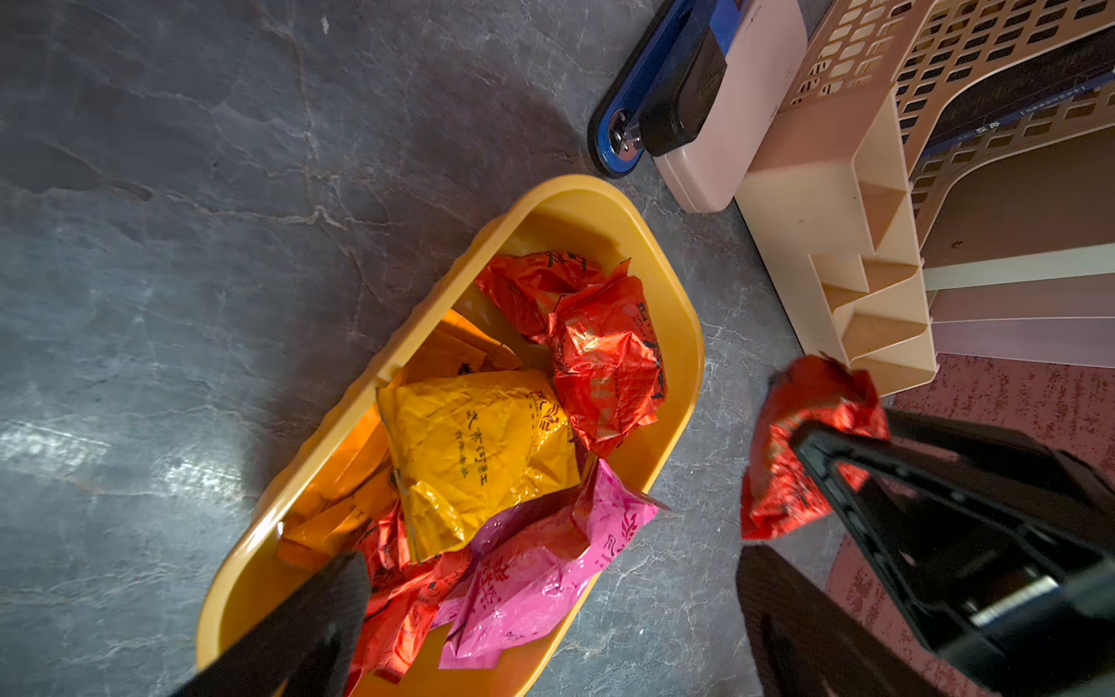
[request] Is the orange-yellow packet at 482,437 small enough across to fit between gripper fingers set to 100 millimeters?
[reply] yes
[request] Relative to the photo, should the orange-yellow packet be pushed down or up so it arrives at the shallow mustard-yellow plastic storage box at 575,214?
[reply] up
